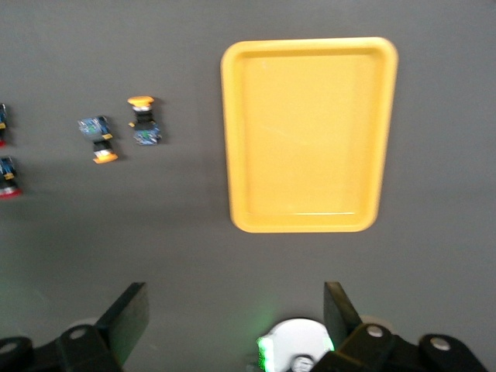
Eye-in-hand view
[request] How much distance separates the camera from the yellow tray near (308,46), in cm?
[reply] The yellow tray near (308,46) sits about 44.6 cm away.
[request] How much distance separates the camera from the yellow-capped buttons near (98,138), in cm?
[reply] The yellow-capped buttons near (98,138) sits about 53.0 cm away.
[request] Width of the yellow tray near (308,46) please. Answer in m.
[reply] 0.271 m
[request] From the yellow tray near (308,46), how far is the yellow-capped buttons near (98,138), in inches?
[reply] They're about 15.3 in apart.
